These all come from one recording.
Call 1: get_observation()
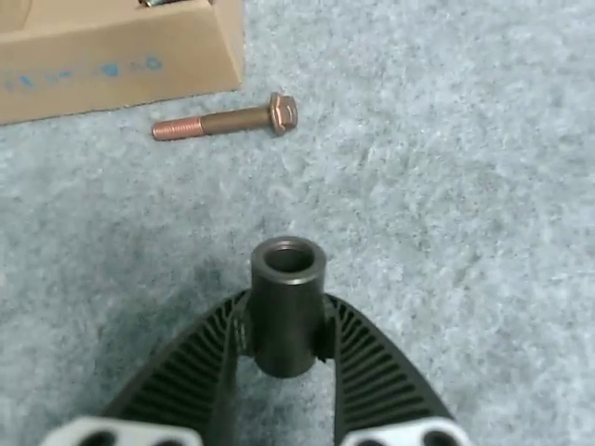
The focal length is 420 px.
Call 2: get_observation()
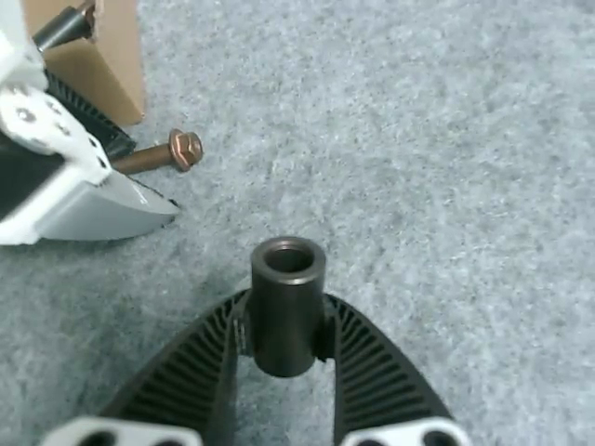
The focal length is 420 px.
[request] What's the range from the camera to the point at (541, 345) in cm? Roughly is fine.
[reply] 15
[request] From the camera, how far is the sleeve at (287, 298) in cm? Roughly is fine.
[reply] 10
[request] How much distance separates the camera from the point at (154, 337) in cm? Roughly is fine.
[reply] 17
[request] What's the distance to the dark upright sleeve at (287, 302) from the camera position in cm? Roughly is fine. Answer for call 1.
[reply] 11
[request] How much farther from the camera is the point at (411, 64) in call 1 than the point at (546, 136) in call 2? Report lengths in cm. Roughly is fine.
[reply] 3
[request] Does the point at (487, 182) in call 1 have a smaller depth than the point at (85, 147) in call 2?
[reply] no
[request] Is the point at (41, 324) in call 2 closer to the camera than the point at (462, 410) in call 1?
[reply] no
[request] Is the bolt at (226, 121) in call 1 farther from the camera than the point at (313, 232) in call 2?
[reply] yes
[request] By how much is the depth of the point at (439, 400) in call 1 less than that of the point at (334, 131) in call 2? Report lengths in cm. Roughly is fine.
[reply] 12
